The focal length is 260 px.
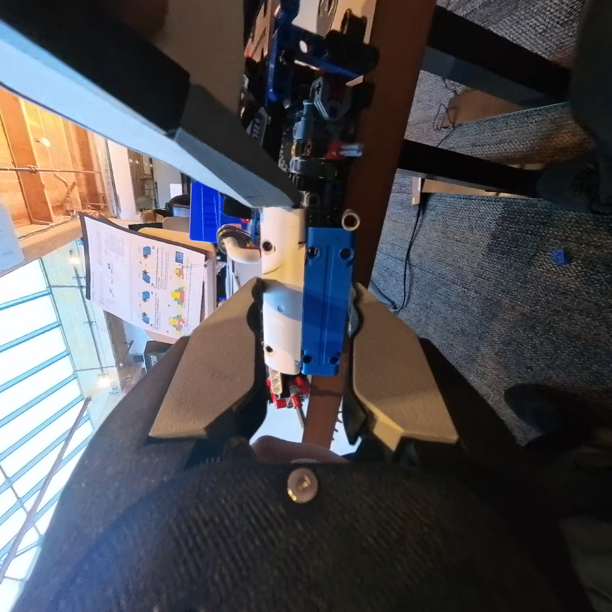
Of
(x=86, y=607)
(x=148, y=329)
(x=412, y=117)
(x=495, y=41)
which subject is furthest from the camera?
(x=412, y=117)

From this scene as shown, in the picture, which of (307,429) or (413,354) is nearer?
(413,354)

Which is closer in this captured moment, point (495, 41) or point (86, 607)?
point (86, 607)

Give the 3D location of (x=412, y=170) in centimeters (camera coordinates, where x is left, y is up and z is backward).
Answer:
(-21.6, 27.7, -52.3)

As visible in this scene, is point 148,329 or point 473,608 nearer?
point 473,608

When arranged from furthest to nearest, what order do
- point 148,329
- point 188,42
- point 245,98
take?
point 148,329
point 245,98
point 188,42

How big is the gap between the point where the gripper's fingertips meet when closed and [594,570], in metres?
0.29

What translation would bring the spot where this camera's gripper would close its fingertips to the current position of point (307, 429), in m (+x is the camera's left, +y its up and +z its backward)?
(-0.002, -0.122, -0.071)

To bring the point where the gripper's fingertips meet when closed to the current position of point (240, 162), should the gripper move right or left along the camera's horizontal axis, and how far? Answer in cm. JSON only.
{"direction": "left", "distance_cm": 2.1}

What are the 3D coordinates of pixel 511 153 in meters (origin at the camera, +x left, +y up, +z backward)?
(-0.538, 0.400, -0.671)

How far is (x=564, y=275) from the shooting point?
0.58m

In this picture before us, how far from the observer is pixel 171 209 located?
2302 mm

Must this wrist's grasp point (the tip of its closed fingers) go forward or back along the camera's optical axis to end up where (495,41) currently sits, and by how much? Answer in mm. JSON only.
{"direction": "forward", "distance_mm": 320}

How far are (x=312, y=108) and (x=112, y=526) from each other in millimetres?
149

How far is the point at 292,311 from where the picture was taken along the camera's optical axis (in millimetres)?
140

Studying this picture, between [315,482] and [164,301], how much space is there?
0.82 metres

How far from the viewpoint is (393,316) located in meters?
0.10

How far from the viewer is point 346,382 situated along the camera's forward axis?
0.250 ft

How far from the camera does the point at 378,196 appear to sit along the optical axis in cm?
15.3

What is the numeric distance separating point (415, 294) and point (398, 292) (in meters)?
0.10

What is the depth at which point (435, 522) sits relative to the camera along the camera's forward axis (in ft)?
0.15

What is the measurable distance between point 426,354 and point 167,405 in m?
0.08

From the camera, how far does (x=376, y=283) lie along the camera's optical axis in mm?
1220

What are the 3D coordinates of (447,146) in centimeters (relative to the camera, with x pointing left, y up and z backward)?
(-46.6, 52.5, -84.6)

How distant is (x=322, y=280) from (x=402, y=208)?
1063mm

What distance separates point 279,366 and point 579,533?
12.37 inches

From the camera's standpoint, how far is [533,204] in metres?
0.63
